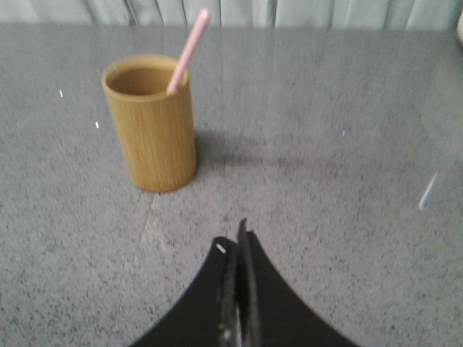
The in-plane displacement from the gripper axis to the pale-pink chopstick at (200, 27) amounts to 0.027 m left and 0.074 m up.
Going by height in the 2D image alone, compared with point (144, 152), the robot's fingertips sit lower.
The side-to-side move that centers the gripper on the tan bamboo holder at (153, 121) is 0.075 m left.
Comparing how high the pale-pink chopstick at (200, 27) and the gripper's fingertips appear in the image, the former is higher.
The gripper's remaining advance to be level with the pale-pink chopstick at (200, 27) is 0.195 m.
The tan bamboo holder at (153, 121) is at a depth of 0.332 m.
